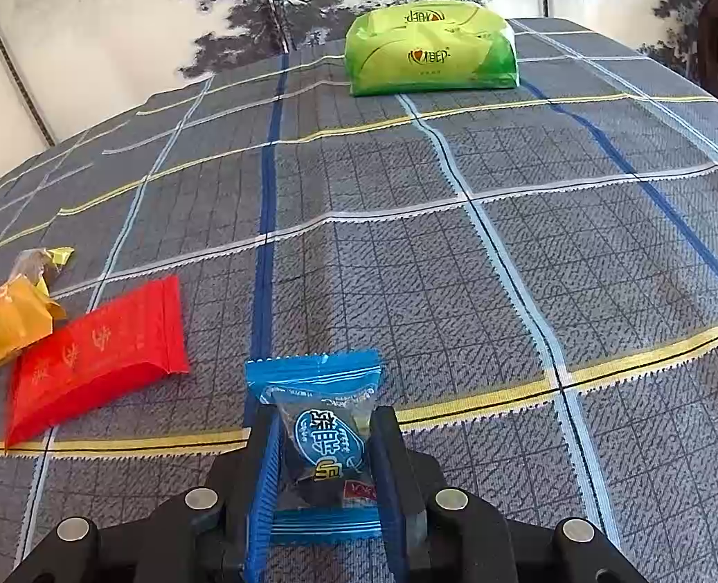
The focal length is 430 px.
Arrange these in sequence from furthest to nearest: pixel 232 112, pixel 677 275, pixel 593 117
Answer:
1. pixel 232 112
2. pixel 593 117
3. pixel 677 275

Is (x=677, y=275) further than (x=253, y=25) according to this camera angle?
No

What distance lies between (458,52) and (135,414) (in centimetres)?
31.4

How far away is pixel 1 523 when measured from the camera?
0.12 m

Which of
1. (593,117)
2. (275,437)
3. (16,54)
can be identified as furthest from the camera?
(16,54)

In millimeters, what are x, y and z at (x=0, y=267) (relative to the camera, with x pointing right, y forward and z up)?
(-311, 275, 25)

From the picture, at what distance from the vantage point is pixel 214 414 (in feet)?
0.47

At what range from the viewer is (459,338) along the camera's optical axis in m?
0.15

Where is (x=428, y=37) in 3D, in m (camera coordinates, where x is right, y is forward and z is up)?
(0.058, 0.285, 0.197)

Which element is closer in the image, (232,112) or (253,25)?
(232,112)

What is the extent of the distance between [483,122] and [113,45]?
65.2 centimetres

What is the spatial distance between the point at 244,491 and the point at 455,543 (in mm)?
43

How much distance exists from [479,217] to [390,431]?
125mm

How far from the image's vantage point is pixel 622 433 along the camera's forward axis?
0.11 metres

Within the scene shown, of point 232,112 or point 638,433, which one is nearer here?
point 638,433

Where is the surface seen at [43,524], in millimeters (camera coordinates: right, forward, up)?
(-125, 117, -94)

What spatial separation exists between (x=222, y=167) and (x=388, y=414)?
235 millimetres

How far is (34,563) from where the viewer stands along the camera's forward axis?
0.05 meters

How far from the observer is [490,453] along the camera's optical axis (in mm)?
120

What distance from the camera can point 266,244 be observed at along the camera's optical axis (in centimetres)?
21.0

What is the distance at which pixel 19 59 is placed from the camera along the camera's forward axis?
0.51m

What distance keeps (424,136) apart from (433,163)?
3.5 cm

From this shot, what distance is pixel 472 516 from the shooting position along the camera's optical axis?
0.07 meters
